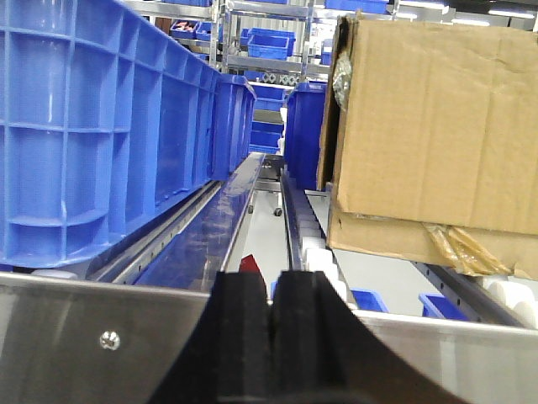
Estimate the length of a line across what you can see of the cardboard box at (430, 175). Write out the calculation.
Actual size ≈ 18.9 cm
Edges: (425, 261), (440, 25)
Size in the image = √((440 − 425)² + (261 − 25)²) = 236 px
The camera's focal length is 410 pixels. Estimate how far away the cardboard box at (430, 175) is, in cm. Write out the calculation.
Distance = focal length × actual size ÷ size in the image = 410 × 18.9 ÷ 236 = 32.8 cm
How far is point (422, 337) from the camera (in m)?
0.187
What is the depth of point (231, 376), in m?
0.072
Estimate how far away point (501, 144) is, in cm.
32.2
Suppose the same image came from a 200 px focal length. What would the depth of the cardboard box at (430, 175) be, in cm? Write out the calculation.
Distance = focal length × actual size ÷ size in the image = 200 × 18.9 ÷ 236 = 16.0 cm
